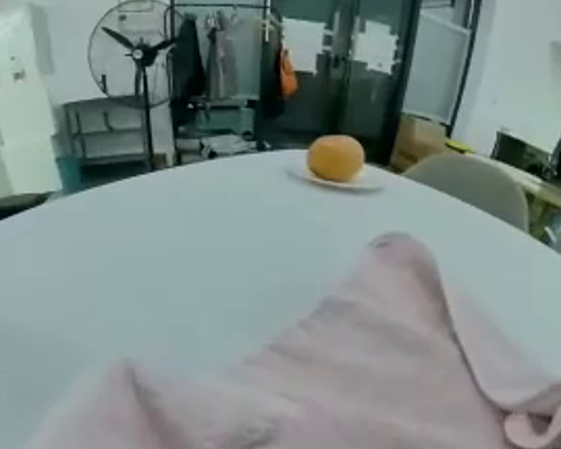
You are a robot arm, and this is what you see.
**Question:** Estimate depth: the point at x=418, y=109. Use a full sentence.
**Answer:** The range from the camera to the point at x=418, y=109 is 401.7 centimetres.

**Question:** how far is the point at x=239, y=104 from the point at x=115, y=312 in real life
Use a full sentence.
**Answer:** The 3D distance between the point at x=115, y=312 and the point at x=239, y=104 comes to 342.3 centimetres.

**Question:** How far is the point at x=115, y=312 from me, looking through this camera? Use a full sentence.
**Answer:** The point at x=115, y=312 lies at roughly 18.5 centimetres from the camera.

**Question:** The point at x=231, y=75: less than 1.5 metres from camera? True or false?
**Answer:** False.

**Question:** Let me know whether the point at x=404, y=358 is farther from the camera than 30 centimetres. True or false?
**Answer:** False.

